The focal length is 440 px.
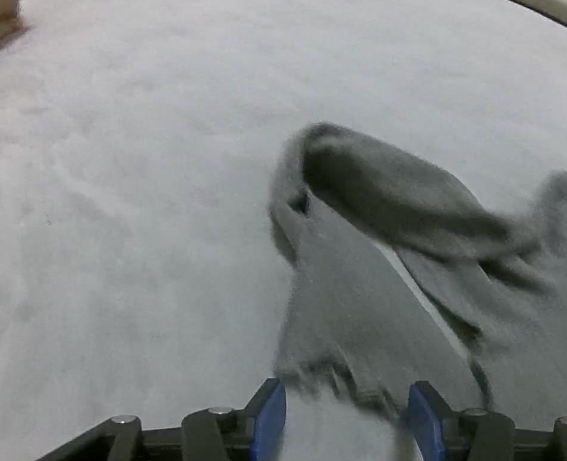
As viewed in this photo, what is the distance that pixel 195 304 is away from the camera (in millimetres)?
191

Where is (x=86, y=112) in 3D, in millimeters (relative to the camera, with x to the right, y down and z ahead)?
(-144, -88, 293)

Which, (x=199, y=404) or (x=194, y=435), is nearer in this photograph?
(x=194, y=435)

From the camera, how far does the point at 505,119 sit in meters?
0.336

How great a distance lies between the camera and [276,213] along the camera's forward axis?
0.207m

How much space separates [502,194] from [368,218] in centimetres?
11.6

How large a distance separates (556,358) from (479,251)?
0.216ft

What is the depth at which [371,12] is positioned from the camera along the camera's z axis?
1.590ft

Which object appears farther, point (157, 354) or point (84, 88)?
point (84, 88)

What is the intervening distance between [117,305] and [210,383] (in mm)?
57

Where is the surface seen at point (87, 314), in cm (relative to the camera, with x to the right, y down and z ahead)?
(-8.9, 3.4, 18.2)

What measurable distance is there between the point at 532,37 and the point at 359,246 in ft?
1.857

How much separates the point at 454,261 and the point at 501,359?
53 mm

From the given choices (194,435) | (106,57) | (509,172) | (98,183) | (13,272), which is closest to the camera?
(194,435)

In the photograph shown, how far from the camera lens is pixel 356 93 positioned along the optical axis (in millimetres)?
331

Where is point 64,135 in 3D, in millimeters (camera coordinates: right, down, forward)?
(-150, -67, 273)

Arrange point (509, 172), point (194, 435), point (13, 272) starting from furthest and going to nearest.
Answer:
point (509, 172) → point (13, 272) → point (194, 435)

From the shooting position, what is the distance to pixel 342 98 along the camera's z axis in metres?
0.324

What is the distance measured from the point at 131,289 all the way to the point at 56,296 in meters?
0.038

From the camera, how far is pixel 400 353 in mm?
163

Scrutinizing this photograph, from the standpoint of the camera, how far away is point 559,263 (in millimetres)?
221

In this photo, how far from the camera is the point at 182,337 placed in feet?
0.588
